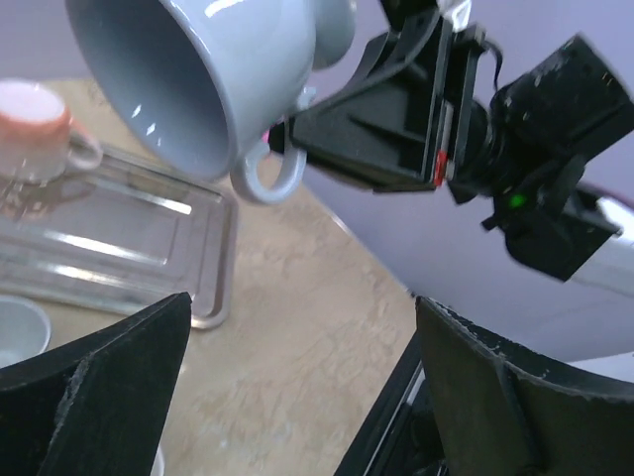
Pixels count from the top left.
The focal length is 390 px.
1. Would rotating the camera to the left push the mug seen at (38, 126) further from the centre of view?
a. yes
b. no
b. no
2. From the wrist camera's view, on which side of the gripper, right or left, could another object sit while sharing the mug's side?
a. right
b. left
b. left
